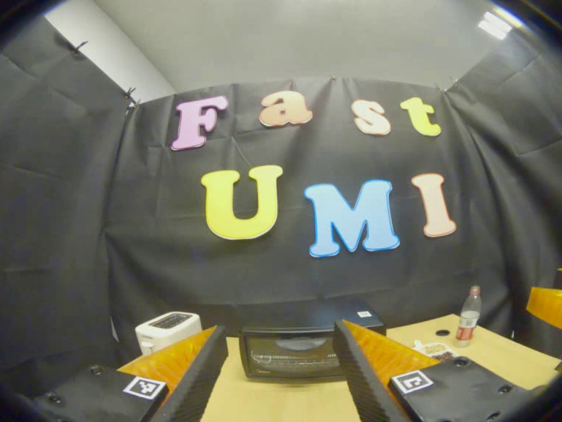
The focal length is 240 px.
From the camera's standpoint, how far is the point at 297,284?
2.816ft

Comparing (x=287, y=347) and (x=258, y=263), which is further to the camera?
(x=258, y=263)

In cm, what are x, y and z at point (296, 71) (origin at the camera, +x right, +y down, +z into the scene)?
(18.8, -178.4, 218.7)

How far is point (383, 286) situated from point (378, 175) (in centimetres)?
53.1

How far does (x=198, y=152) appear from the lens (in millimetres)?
1033

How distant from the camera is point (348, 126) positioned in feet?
3.357

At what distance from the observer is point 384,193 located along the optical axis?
929 millimetres

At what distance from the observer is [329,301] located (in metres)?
0.716

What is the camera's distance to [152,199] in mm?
970

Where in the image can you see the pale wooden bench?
[279,421]

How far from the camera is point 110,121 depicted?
973 mm

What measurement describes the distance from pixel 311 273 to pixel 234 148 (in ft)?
2.321

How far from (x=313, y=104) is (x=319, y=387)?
51.10 inches

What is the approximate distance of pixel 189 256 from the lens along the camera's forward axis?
891 mm

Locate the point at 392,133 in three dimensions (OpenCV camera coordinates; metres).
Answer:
(0.552, -0.438, 1.003)

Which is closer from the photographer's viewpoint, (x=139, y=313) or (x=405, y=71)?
(x=139, y=313)

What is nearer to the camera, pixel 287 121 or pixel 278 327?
pixel 278 327

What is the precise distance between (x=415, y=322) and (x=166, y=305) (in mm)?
1071
